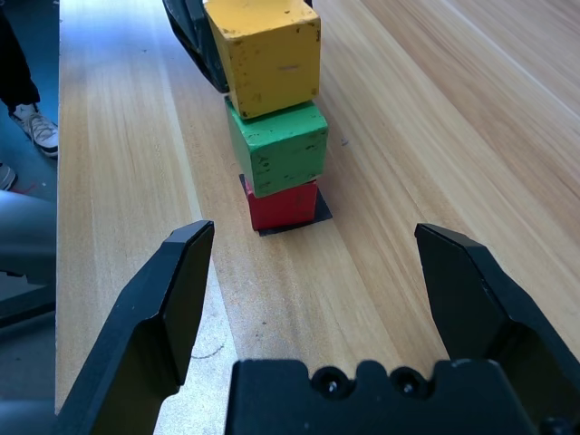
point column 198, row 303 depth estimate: 10.9 cm
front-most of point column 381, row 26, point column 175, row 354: point column 175, row 354
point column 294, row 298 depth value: 20.4 cm
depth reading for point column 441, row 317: 10.9 cm
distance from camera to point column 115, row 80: 32.1 cm
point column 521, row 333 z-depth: 7.9 cm
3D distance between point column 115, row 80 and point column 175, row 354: 30.8 cm
